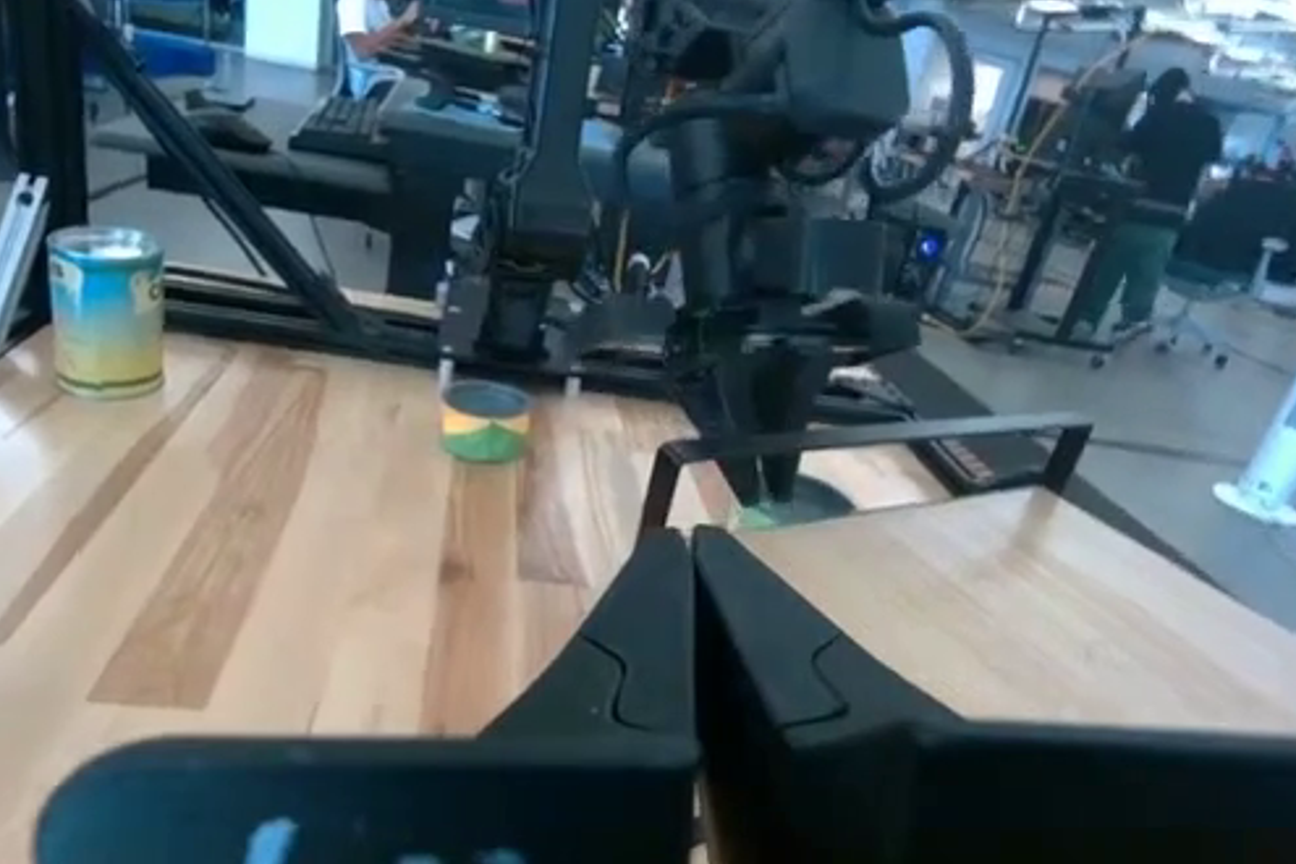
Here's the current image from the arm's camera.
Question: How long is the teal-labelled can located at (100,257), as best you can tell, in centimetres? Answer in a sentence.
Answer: Tip to tip, the teal-labelled can located at (100,257) measures about 11.0 cm.

